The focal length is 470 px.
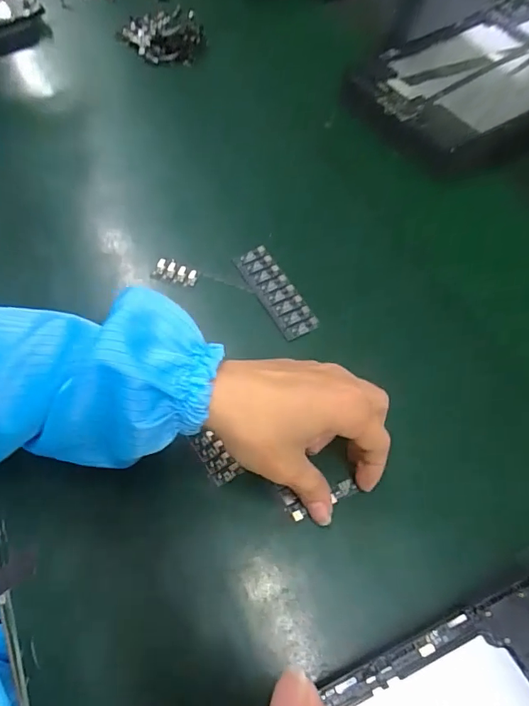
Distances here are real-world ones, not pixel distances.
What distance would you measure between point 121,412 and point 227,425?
5.6 centimetres

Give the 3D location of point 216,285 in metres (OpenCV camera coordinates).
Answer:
(-0.043, -0.047, 0.400)

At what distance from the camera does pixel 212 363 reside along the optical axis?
0.25 m

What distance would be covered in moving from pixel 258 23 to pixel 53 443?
69.3 centimetres

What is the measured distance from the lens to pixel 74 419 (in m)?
0.24

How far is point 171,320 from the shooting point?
256mm

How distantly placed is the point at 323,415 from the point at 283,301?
14.9cm

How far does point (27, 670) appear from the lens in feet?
0.77

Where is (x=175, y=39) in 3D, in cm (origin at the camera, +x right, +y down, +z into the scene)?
(-10.2, -31.7, 56.4)

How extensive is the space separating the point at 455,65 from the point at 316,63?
1.021 feet

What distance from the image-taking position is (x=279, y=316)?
384 millimetres

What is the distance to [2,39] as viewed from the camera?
1.913 ft

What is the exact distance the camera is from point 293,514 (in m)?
0.30

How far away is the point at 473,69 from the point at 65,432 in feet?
1.69

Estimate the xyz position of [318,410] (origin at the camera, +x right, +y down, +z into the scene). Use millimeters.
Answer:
(27, 36, 258)

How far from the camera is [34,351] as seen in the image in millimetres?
240

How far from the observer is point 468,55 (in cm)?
55.8
